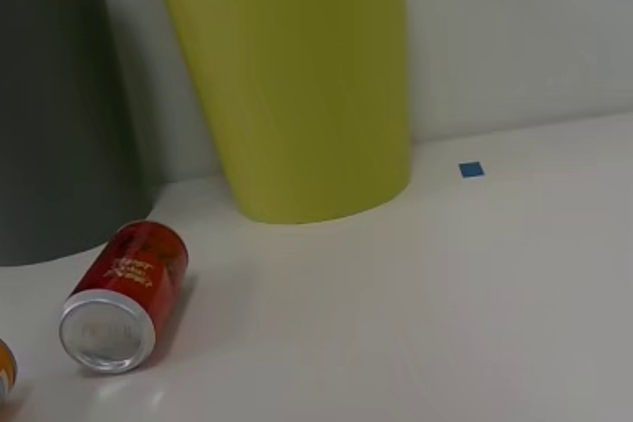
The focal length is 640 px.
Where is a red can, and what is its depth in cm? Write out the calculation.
Position in the image: (123, 298)
Edge pixels: (80, 278), (170, 316)
Apparent span = √((170 − 80)² + (316 − 278)²) = 98 px
True span ≈ 5.3 cm
Depth = focal length × true span ÷ apparent span = 640 × 5.3 ÷ 98 = 34.6 cm
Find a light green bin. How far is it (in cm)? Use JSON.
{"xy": [290, 44], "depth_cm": 44.0}
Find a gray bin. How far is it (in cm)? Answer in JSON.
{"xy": [36, 94], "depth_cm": 46.9}
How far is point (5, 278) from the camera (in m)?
0.509
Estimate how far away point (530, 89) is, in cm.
64.1
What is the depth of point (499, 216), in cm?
47.0
